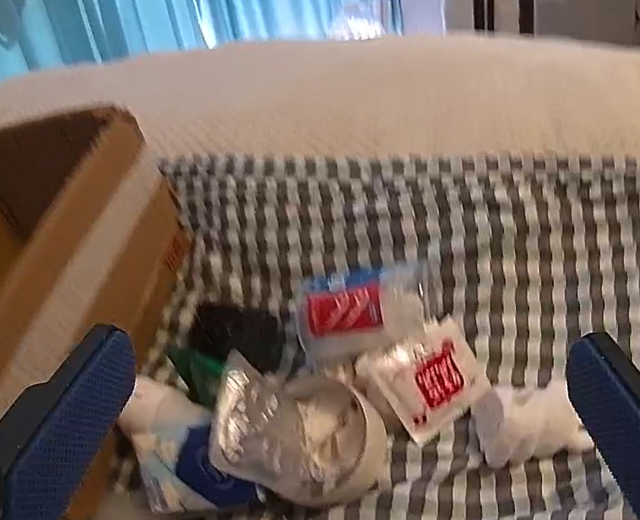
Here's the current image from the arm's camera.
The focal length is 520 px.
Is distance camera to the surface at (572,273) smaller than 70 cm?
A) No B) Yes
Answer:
B
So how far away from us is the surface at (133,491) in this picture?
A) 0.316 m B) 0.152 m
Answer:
A
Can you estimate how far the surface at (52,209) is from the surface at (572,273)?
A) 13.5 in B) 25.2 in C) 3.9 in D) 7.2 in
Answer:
A
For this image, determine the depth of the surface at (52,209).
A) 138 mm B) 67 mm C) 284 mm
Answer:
C
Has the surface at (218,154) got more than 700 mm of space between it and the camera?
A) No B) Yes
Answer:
A
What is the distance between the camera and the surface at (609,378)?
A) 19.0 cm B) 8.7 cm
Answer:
B
